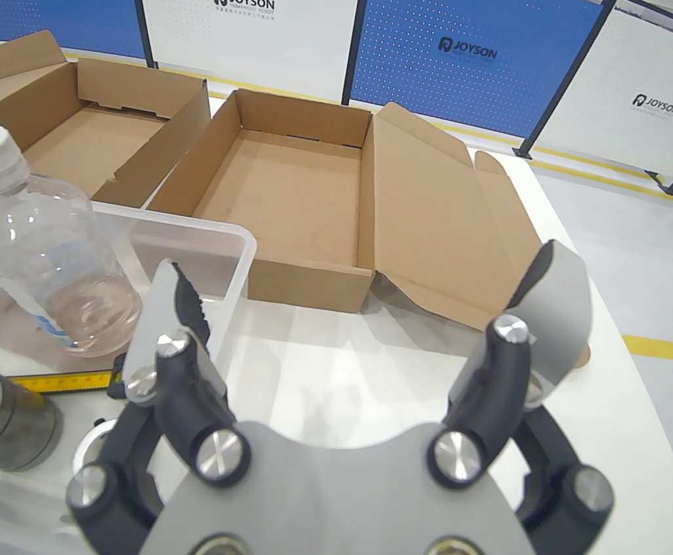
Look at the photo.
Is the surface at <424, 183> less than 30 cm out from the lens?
No

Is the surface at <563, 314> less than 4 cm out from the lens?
No

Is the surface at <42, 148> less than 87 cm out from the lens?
Yes

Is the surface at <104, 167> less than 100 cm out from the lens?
Yes

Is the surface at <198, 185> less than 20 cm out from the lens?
No

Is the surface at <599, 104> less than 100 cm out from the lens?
No

